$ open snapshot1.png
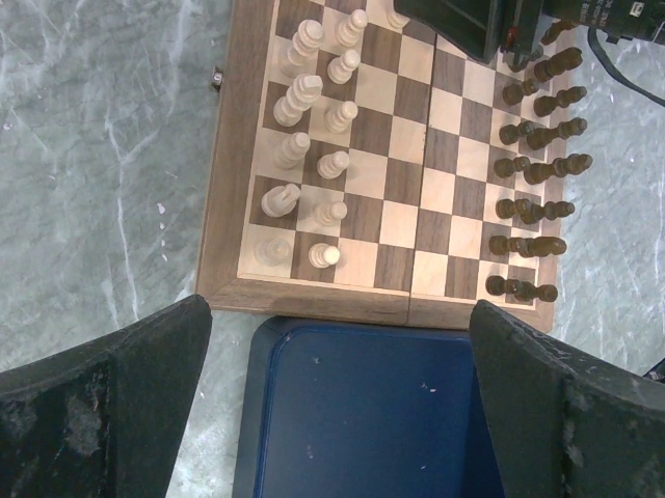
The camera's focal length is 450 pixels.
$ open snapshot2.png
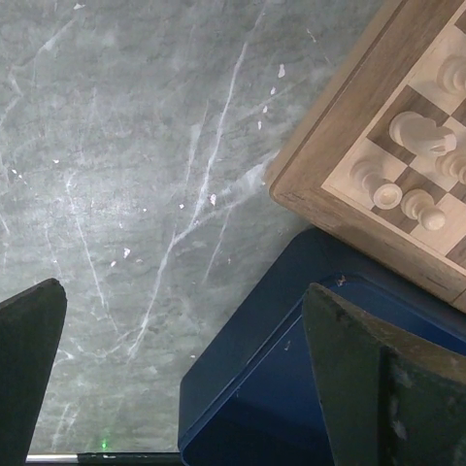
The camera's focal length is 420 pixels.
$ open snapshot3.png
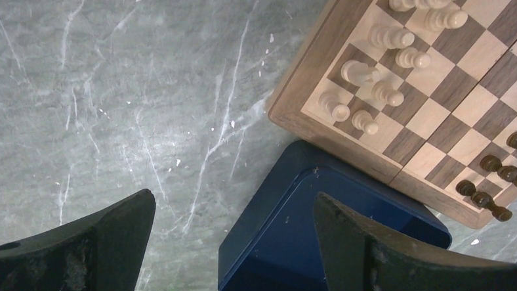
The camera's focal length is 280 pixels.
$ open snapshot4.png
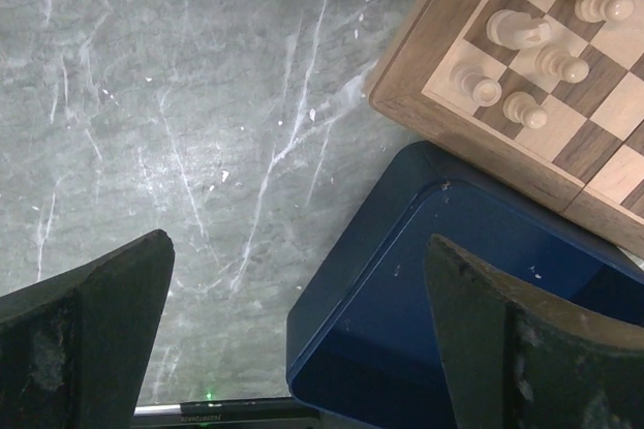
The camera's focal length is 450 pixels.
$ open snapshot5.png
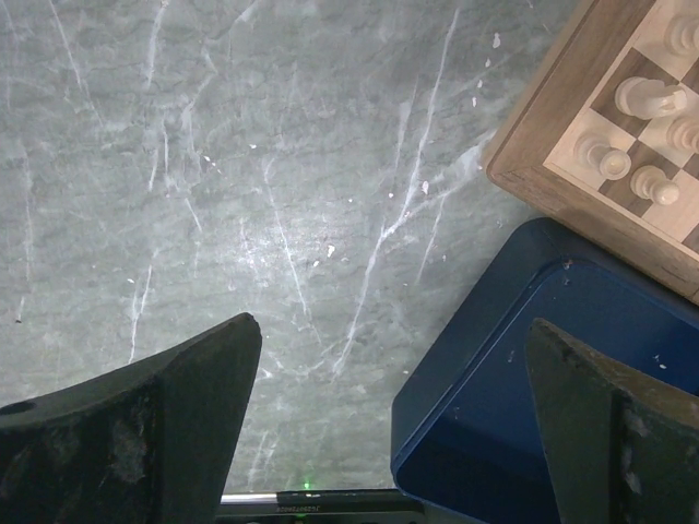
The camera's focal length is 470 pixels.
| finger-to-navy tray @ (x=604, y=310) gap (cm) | 20.2 |
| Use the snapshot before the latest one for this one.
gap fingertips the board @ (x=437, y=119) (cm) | 13.3 |
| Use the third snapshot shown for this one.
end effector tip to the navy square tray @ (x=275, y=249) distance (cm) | 22.7 |
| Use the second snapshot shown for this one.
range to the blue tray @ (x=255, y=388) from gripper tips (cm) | 22.4 |
